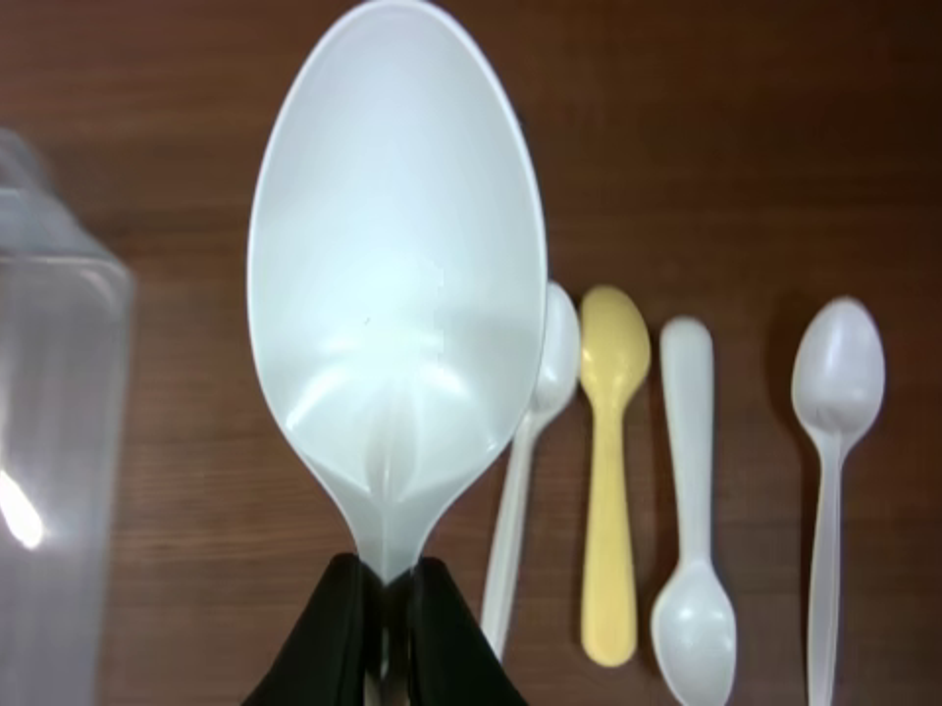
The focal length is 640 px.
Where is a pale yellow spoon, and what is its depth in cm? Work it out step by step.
Location: (613, 324)
Edges: (616, 291), (616, 665)
Size in the image = 665 − 291 = 374 px
Physical size ≈ 15.6 cm
Distance = focal length × physical size ÷ size in the image = 640 × 15.6 ÷ 374 = 26.7 cm
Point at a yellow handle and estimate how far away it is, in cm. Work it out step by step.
Location: (609, 599)
Edges: (609, 414), (609, 665)
Size in the image = 665 − 414 = 251 px
Physical size ≈ 10.1 cm
Distance = focal length × physical size ÷ size in the image = 640 × 10.1 ÷ 251 = 25.8 cm
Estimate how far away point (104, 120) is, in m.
0.316
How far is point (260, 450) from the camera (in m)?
0.283
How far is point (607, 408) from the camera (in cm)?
27.3
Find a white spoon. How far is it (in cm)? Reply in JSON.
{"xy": [838, 365], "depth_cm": 26.5}
